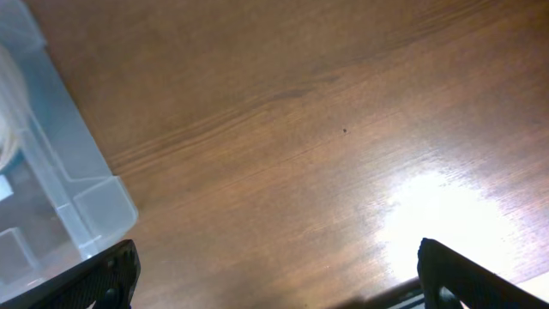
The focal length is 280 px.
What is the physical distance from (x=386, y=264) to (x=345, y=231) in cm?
7.8

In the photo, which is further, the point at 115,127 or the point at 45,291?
the point at 115,127

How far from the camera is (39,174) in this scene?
0.391 meters

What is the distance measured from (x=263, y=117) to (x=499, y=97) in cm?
32.4

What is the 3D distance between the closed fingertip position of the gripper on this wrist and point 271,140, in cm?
29.6

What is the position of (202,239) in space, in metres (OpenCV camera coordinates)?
(-0.100, 0.122, 0.397)

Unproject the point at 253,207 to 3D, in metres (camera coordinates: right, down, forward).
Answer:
(-0.026, 0.075, 0.393)

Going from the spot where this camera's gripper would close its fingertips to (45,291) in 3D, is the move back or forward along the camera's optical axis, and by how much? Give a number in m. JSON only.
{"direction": "back", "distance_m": 0.033}

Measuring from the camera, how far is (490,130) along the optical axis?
0.381m

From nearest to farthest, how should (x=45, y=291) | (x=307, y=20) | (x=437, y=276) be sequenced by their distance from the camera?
(x=45, y=291) < (x=437, y=276) < (x=307, y=20)

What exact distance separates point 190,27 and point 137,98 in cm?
12.2

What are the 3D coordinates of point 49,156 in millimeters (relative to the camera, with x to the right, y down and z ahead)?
(-316, 4, 391)

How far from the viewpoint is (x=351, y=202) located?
0.391 meters

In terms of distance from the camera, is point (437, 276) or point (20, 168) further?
point (20, 168)

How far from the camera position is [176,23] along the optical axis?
1.237ft

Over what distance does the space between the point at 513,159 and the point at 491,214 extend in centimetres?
8.2

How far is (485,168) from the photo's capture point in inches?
15.13

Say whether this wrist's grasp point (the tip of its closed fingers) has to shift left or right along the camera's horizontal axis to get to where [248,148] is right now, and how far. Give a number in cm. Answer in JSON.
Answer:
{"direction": "left", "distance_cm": 3.3}

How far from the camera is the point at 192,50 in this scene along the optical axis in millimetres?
379

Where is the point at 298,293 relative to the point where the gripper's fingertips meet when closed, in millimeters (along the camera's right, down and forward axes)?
(38, 168, 306)

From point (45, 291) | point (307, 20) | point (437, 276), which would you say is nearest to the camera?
point (45, 291)

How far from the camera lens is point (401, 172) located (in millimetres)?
387

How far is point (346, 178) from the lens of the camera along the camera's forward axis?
388 mm

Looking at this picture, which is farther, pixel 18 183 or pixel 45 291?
pixel 18 183

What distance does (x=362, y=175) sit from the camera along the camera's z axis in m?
0.388

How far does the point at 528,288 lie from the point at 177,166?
1.736ft

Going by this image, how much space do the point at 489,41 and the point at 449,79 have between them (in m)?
0.073
